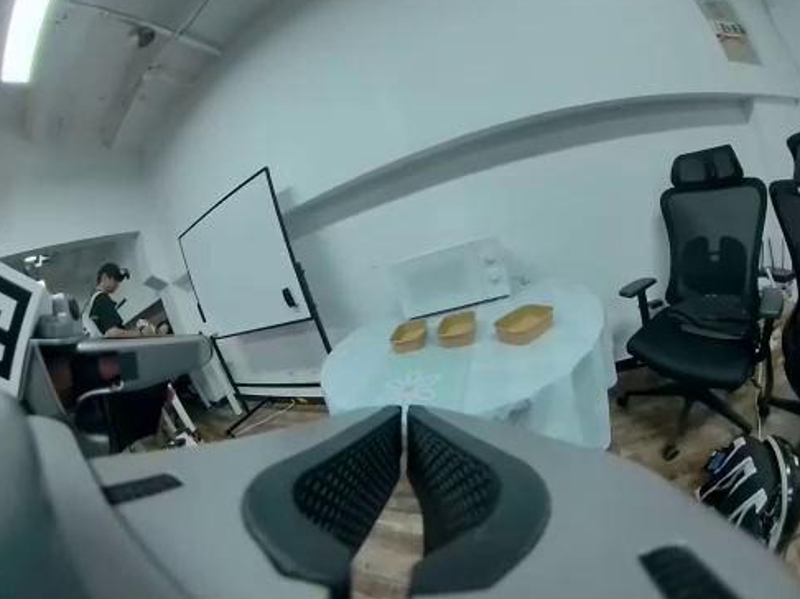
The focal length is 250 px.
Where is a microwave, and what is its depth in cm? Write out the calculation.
Pixel: (450, 278)
Edges: (395, 293), (506, 263)
Apparent span = sqrt((506 - 395)^2 + (293 - 263)^2) = 115 px
Physical span: about 46.1 cm
Depth = focal length * physical span / apparent span = 250 * 46.1 / 115 = 100.2 cm
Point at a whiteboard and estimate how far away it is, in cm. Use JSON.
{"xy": [239, 260], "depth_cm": 141.3}
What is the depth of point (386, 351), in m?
0.826
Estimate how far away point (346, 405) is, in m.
0.570
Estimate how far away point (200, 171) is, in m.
1.576
